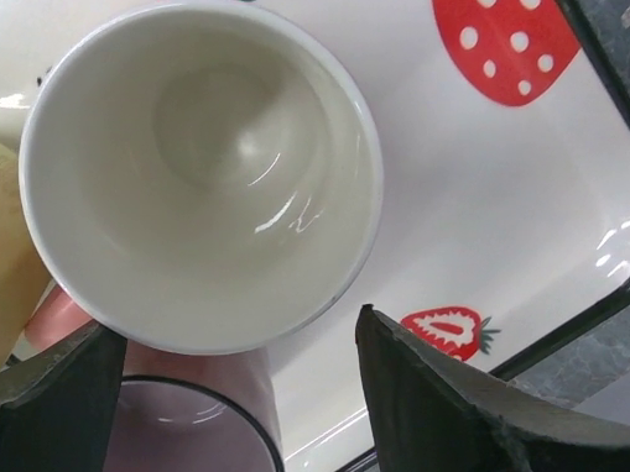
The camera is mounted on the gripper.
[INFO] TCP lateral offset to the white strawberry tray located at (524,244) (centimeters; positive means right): +12
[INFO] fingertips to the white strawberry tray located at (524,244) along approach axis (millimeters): 72
